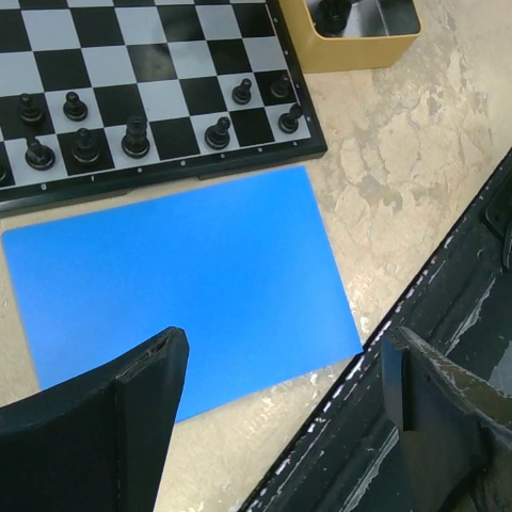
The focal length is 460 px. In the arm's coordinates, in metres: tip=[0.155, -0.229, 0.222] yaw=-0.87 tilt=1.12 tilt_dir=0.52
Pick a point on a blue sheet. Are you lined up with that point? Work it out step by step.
Blue sheet: pixel (205, 260)
Going straight down, the gripper lands at: (202, 361)
Offset right in the picture ≈ -0.003 m
Offset up in the picture ≈ 0.074 m
Picture right, in the arm's axes = (cos(yaw), sin(yaw)) = (cos(-0.87), sin(-0.87)) = (0.645, -0.764)
Picture up, in the arm's axes = (-sin(yaw), cos(yaw)) = (0.764, 0.645)
Move = offset right × picture right + offset up × picture up = -0.003 × (0.645, -0.764) + 0.074 × (0.764, 0.645) = (0.055, 0.050) m
Target = tip + move = (0.155, -0.229) + (0.055, 0.050) = (0.210, -0.179) m
Length of the move = √(0.055² + 0.050²) = 0.074 m
Lined up (within 0.02 m)? 0.074 ≥ 0.02, so no
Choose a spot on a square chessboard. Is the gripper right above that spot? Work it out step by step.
Square chessboard: pixel (82, 98)
Going straight down, the gripper lands at: (202, 361)
Offset right in the picture ≈ -0.098 m
Offset up in the picture ≈ 0.181 m
Picture right, in the arm's axes = (cos(yaw), sin(yaw)) = (cos(-0.87), sin(-0.87)) = (0.645, -0.764)
Picture up, in the arm's axes = (-sin(yaw), cos(yaw)) = (0.764, 0.645)
Move = offset right × picture right + offset up × picture up = -0.098 × (0.645, -0.764) + 0.181 × (0.764, 0.645) = (0.075, 0.192) m
Target = tip + move = (0.155, -0.229) + (0.075, 0.192) = (0.230, -0.037) m
Length of the move = √(0.075² + 0.192²) = 0.206 m
Lined up (within 0.02 m)? 0.206 ≥ 0.02, so no
